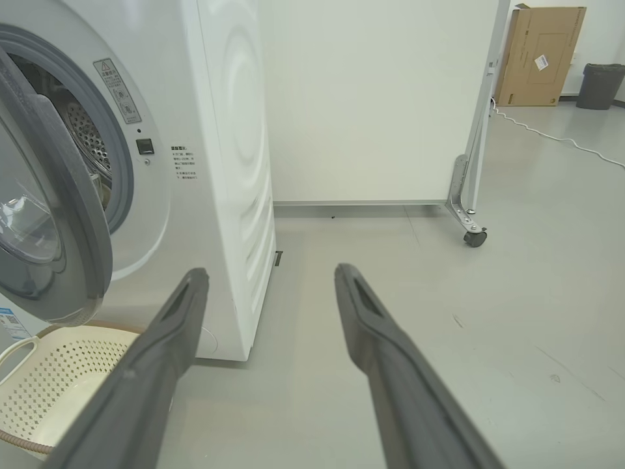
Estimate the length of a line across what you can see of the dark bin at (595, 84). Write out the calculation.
Actual size ≈ 26.2 cm
Edge pixels: (582, 81), (618, 90)
Size in the image = √((618 − 582)² + (90 − 81)²) = 37 px
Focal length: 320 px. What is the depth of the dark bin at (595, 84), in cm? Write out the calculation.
Distance from the camera = focal length × actual size ÷ size in the image = 320 × 26.2 ÷ 37 = 226.6 cm
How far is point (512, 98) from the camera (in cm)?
232.8
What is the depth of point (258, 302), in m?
0.756
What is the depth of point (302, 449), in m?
0.528
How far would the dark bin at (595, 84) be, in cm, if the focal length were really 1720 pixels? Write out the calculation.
Distance from the camera = focal length × actual size ÷ size in the image = 1720 × 26.2 ÷ 37 = 1217.9 cm
